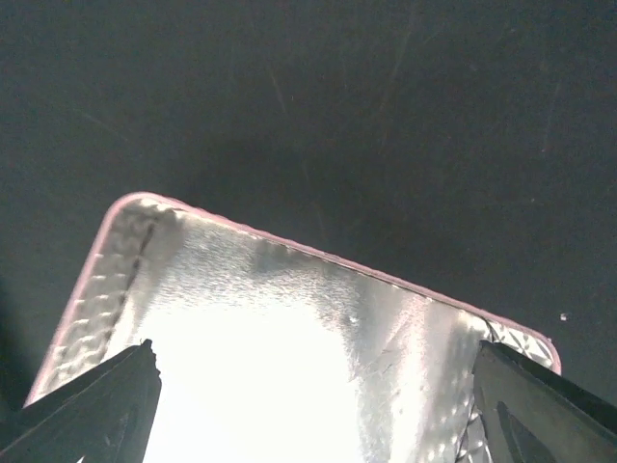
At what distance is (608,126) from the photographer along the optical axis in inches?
7.59

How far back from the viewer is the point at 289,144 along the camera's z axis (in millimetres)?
184

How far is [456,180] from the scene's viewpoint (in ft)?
0.614

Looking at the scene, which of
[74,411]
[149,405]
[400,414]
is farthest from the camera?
[400,414]

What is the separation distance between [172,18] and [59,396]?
18.2 cm

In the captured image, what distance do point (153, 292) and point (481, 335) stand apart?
157 mm

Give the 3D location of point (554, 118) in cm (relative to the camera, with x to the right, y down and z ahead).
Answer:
(12.9, -5.9, 19.2)

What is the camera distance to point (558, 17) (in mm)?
196

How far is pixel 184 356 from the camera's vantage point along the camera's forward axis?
17.4cm

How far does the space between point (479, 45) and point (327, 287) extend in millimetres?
146

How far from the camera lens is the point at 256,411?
17.3 cm

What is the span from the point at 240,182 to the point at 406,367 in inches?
4.65

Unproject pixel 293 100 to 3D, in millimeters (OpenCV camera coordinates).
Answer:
(-5, -65, 186)

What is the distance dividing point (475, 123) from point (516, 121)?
0.071 ft

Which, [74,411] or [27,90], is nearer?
[74,411]

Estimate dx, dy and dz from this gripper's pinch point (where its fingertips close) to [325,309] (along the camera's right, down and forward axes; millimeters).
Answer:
(7, 3, 82)

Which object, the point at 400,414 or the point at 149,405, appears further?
the point at 400,414

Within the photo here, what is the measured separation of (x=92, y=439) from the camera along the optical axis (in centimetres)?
6.9

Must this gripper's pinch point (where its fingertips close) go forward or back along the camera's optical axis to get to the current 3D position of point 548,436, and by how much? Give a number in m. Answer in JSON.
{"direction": "back", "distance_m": 0.030}

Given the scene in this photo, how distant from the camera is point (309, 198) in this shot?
0.600ft

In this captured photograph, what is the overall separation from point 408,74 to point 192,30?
0.110 meters

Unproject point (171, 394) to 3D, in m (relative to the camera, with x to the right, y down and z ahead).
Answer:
(-0.062, 0.075, 0.173)

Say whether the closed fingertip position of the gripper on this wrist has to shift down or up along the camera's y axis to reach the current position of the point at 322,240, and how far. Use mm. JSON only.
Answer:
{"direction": "up", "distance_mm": 29}

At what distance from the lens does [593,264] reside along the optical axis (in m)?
0.187

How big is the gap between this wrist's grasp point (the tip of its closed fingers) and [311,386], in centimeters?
8.9

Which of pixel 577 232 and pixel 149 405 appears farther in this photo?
pixel 577 232

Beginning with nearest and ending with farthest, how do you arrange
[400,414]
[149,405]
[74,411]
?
[74,411] < [149,405] < [400,414]
